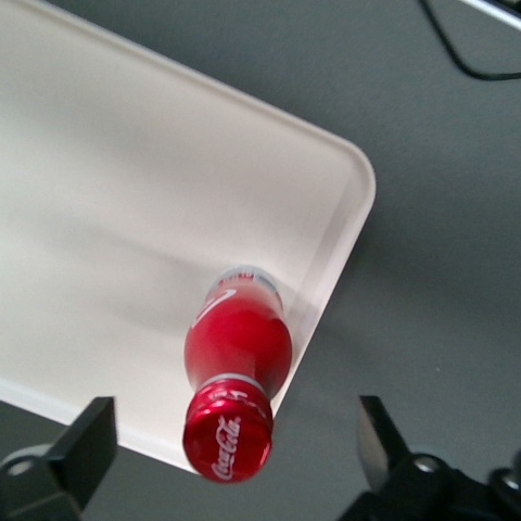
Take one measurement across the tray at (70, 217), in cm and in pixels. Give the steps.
Physical size ~ 27.0 cm
Edges: (25, 408), (157, 55)
Apparent size = sqrt((157 - 25)**2 + (408 - 55)**2) = 377 px
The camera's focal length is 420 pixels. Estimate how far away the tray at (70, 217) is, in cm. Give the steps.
Distance = focal length * physical size / apparent size = 420 * 27.0 / 377 = 30.1 cm
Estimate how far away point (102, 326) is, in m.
0.302
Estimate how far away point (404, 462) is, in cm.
9.6
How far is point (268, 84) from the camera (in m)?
0.282
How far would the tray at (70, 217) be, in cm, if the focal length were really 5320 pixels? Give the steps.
Distance = focal length * physical size / apparent size = 5320 * 27.0 / 377 = 381.0 cm
